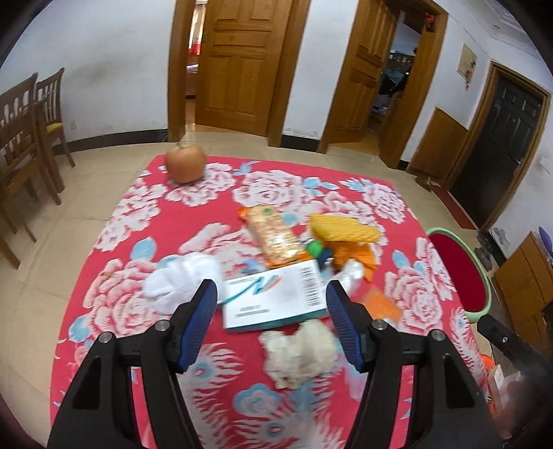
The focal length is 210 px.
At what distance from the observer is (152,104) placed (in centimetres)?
130.3

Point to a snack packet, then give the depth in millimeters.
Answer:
(273, 235), 247 millimeters

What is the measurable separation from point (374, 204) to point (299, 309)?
299 millimetres

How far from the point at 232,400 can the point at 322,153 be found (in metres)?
1.98

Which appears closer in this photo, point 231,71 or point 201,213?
point 201,213

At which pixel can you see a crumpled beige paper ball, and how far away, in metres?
(301, 349), 0.138 metres

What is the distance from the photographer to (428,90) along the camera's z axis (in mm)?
1328

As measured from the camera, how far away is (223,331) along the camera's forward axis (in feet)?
0.58

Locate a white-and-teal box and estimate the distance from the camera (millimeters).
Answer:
(277, 297), 172 millimeters

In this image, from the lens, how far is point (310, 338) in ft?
0.48

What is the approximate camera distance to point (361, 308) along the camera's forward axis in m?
0.09

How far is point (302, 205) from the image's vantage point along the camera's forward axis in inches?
13.08

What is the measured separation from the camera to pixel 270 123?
65.84 inches

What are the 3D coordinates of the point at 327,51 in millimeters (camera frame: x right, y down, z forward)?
(412, -1356, 1167)

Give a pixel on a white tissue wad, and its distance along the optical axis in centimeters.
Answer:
[183, 280], 16.5 centimeters

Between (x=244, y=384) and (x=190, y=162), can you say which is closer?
(x=244, y=384)

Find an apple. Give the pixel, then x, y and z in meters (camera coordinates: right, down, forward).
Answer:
(185,162), at (-0.133, -0.099, 0.289)

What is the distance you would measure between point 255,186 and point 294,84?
148.6 centimetres

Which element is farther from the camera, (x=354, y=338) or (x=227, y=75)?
(x=227, y=75)

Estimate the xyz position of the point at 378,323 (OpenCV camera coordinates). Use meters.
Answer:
(0.043, 0.039, 0.074)

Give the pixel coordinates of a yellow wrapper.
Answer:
(342, 231)

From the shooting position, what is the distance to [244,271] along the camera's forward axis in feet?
0.75

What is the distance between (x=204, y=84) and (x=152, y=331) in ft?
7.21
